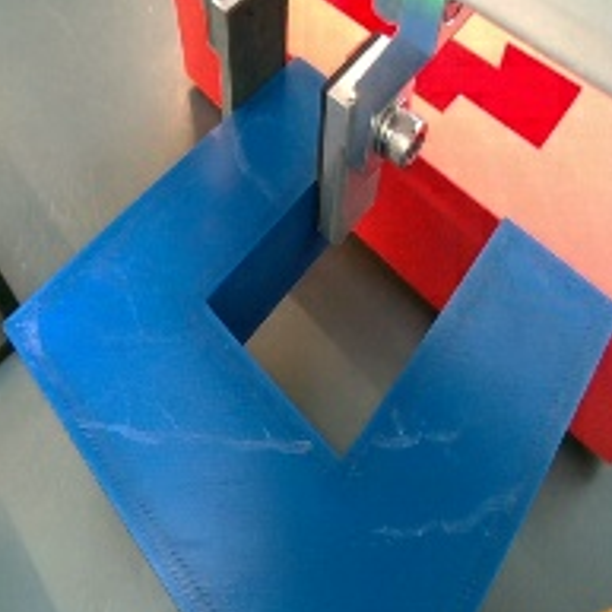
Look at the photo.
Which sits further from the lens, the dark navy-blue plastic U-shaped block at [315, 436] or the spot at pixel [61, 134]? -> It's the spot at pixel [61, 134].
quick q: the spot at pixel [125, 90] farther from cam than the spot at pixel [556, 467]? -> yes
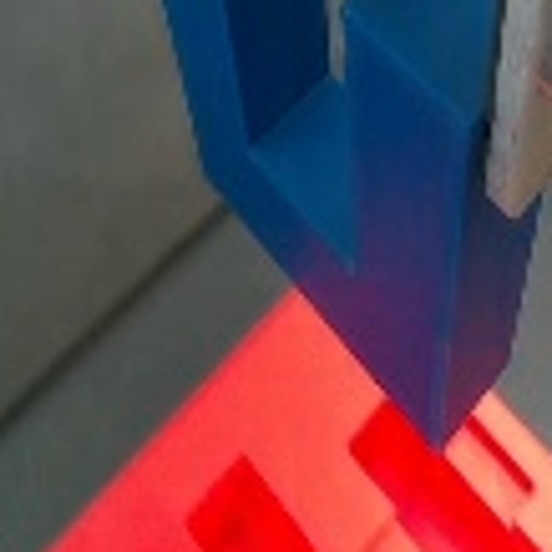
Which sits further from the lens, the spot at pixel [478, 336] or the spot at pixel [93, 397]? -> It's the spot at pixel [93, 397].
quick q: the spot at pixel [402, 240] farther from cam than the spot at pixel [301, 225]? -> no
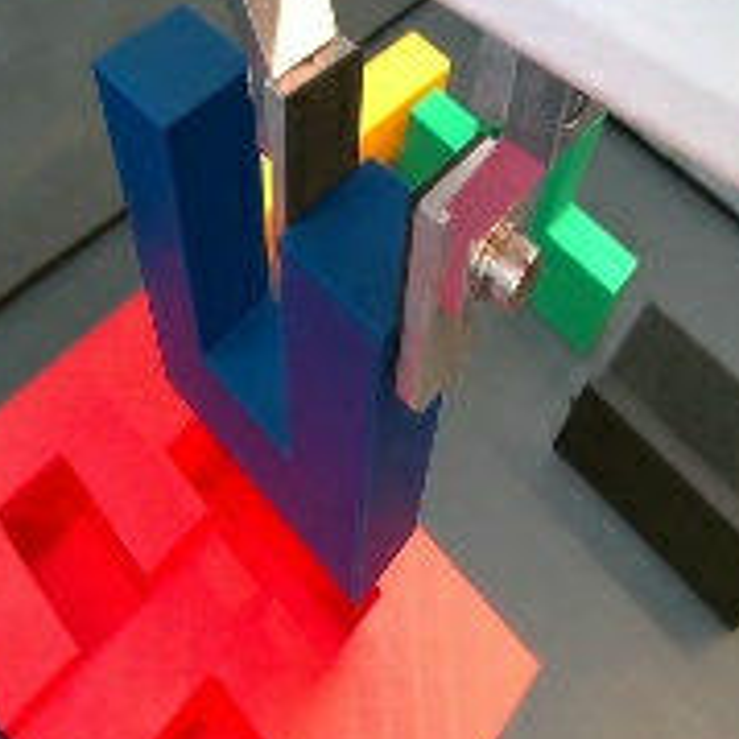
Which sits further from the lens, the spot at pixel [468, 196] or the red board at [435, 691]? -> It's the red board at [435, 691].
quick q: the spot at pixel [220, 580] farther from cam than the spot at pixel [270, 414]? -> yes
